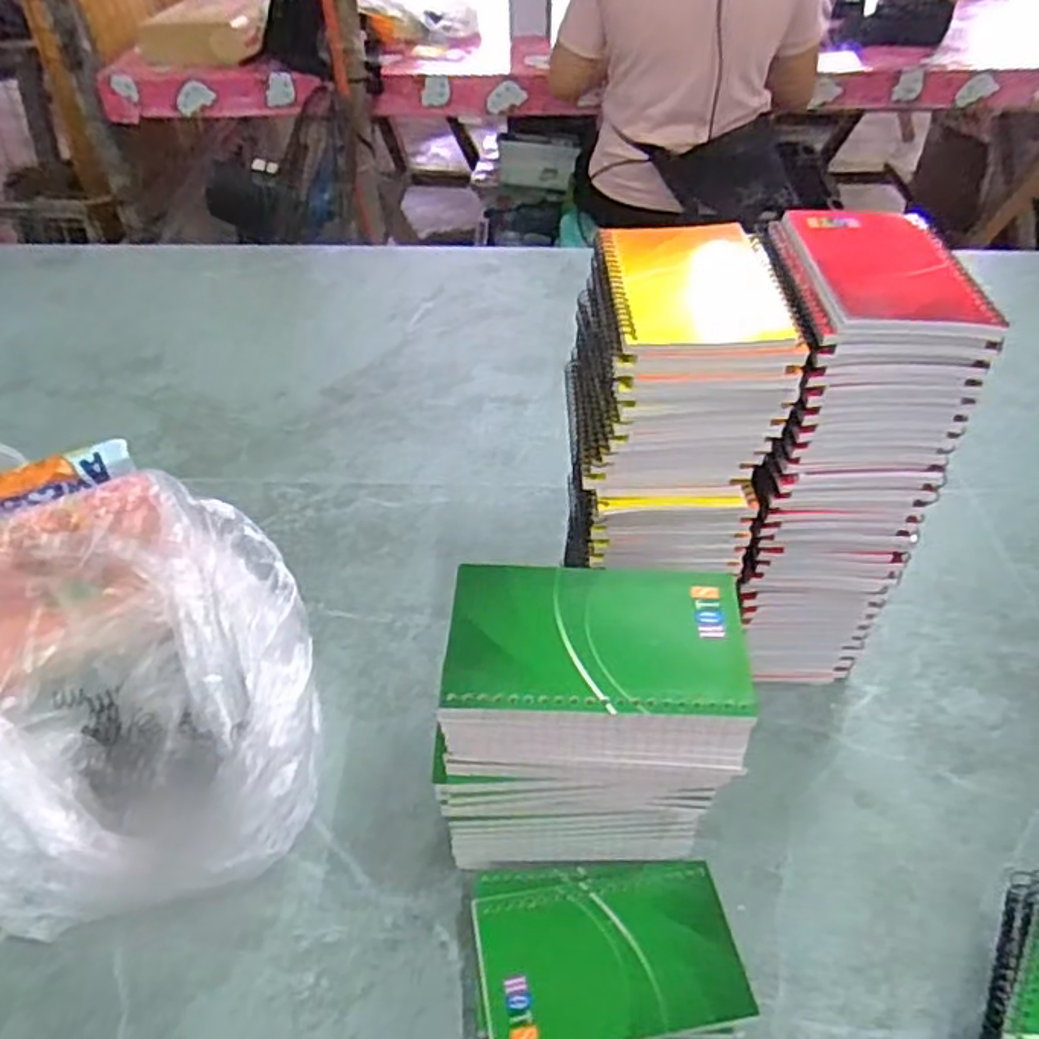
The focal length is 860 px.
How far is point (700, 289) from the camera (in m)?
0.44
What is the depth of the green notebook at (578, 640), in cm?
38.4
